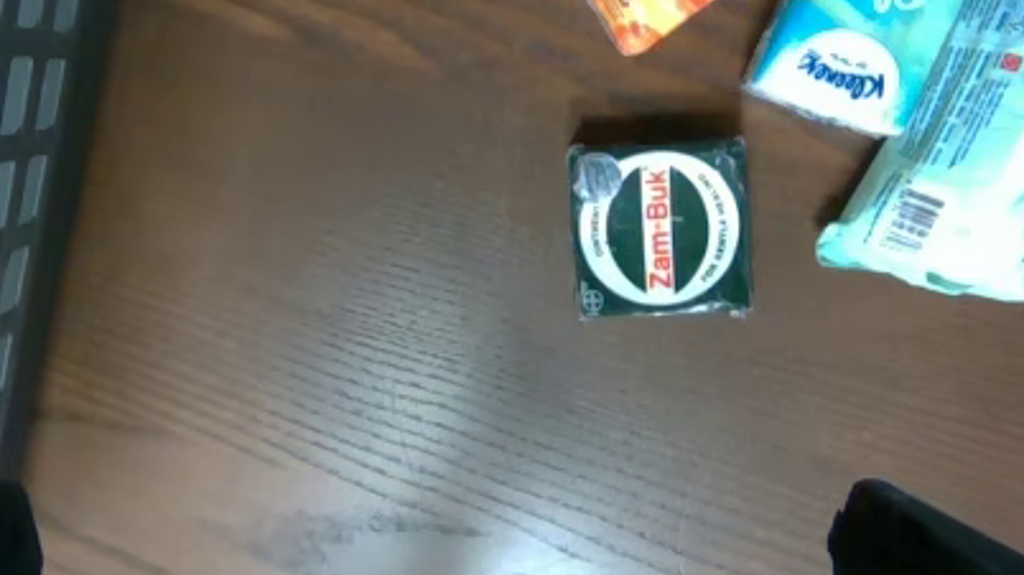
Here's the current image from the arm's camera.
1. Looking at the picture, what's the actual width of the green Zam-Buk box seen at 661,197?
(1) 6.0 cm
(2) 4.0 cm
1
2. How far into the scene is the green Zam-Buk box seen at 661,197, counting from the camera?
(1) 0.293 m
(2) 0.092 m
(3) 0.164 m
1
